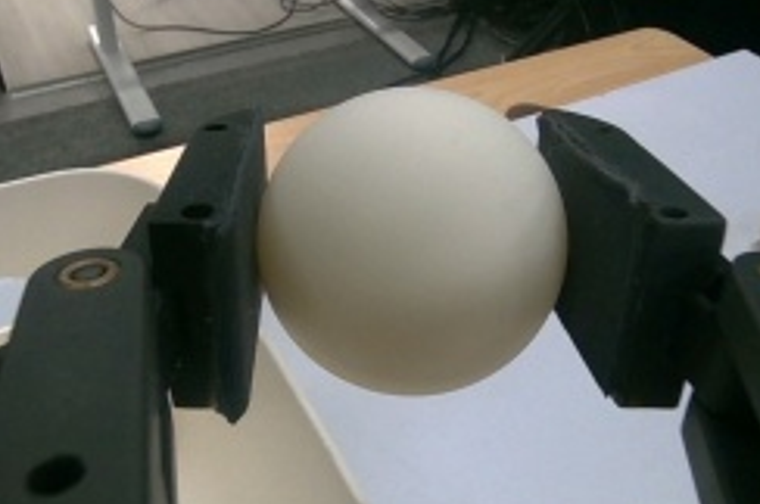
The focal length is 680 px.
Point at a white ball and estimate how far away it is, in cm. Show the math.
Pixel: (409, 225)
Endpoints: (412, 88), (412, 393)
Apparent size = 393 − 88 = 305 px
Real size ≈ 4.6 cm
Depth = focal length × real size ÷ apparent size = 680 × 4.6 ÷ 305 = 10.3 cm
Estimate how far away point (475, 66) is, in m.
1.99
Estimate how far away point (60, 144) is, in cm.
159.6
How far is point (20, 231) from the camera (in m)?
0.23
